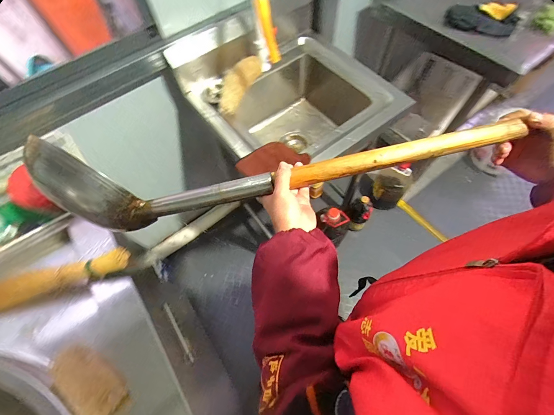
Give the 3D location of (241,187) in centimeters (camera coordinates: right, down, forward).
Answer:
(-5.6, -3.2, 42.7)

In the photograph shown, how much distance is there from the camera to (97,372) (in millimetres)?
506

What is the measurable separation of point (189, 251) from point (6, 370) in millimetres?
849

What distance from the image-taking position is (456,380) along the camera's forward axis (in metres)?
0.152

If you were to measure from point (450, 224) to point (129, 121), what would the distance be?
5.301 feet

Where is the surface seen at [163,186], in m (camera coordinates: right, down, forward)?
(-0.445, -0.083, 1.075)

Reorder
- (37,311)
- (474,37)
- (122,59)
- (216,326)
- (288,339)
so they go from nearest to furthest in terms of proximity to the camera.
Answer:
1. (288,339)
2. (37,311)
3. (122,59)
4. (474,37)
5. (216,326)

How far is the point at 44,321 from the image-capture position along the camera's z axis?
57.9 centimetres

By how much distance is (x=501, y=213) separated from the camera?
1.445 m

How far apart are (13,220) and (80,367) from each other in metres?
0.532

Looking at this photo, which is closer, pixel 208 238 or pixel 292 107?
pixel 292 107

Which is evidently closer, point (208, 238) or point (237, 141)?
point (237, 141)

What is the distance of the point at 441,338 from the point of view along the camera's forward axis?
0.179 m

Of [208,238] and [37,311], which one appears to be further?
[208,238]

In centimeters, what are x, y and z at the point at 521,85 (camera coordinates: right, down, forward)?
(141.0, -70.1, 157.6)

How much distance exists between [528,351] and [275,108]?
1.045 meters

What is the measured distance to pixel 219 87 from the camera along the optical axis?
0.848 meters

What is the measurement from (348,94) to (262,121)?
0.333 metres

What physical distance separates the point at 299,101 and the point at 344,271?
2.676ft

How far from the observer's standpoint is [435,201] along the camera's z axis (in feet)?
4.871

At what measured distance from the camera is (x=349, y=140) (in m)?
0.740

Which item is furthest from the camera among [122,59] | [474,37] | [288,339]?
[474,37]

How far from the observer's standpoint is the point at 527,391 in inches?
4.57
